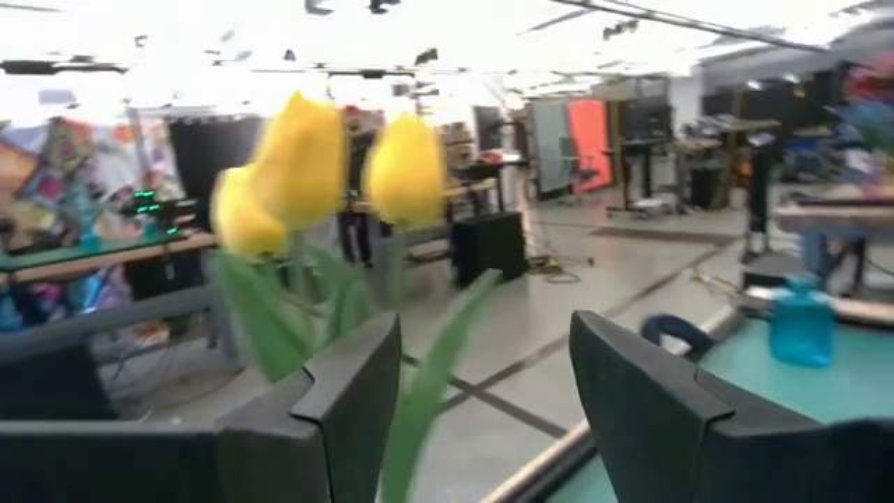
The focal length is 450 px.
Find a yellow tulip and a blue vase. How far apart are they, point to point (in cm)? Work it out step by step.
Yellow tulip: pixel (405, 180), depth ≈ 18.0 cm
Blue vase: pixel (802, 322), depth ≈ 55.7 cm
Gap in the image plane ≈ 47.0 cm
Depth gap = 55.7 − 18.0 = 37.7 cm
Straight-line distance = √(gap in the image plane² + depth gap²) = √(47.0² + 37.7²) = 60.3 cm
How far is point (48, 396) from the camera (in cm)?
204.6
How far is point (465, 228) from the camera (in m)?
3.800
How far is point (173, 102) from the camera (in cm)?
426.8
